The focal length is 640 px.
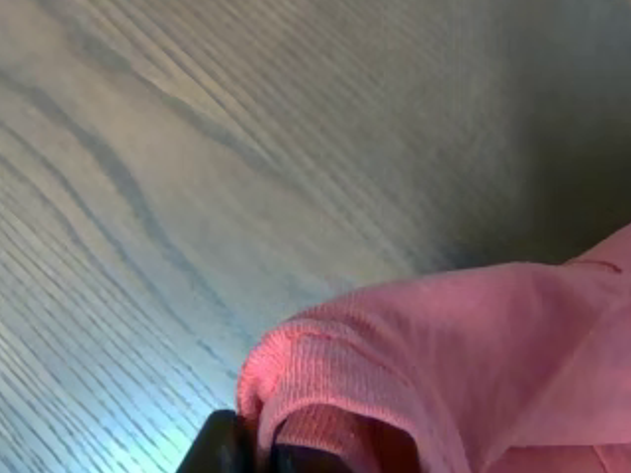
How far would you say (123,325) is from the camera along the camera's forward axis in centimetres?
30.3

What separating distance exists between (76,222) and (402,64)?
18.2 centimetres

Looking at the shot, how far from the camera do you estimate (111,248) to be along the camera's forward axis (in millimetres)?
310

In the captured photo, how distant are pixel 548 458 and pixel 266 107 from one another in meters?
0.20

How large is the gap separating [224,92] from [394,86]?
0.282 feet

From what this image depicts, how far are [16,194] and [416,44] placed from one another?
218mm

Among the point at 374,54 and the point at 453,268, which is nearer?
the point at 453,268

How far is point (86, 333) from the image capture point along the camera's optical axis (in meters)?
0.30

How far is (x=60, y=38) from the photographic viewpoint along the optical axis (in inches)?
13.10

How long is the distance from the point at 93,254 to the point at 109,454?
0.09 metres

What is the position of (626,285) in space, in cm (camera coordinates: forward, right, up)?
(27.1, 12.5, -2.0)

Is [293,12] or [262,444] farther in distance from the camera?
[293,12]

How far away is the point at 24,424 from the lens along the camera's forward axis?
11.60 inches

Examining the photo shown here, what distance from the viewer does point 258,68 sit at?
0.33 m

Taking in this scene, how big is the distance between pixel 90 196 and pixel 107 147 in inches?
1.07

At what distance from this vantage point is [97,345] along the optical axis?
0.988 ft

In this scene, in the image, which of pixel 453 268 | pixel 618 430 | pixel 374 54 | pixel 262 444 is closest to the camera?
pixel 262 444

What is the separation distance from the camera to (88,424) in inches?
11.58

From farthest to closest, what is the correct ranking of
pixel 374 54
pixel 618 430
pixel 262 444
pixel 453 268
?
pixel 374 54 → pixel 453 268 → pixel 618 430 → pixel 262 444

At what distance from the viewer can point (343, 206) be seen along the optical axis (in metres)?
0.31

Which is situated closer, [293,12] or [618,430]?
[618,430]

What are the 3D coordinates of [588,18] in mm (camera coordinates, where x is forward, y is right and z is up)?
(329, 136, 109)

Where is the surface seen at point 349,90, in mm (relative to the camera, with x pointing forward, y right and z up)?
(324, 16, 74)
